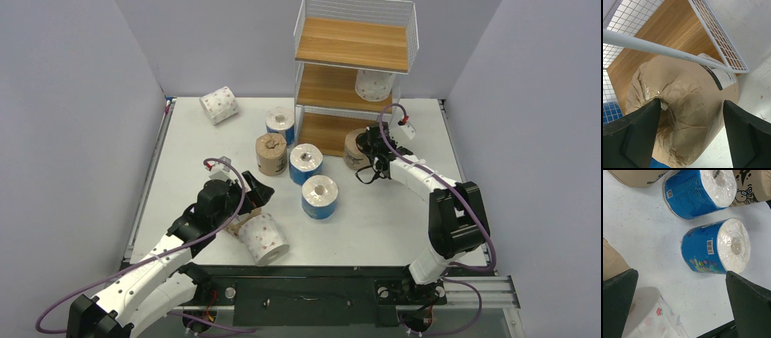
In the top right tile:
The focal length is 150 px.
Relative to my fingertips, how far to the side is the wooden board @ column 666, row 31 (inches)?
Probably 1.9 in to the left.

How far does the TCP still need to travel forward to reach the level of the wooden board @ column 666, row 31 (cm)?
Approximately 17.1 cm.

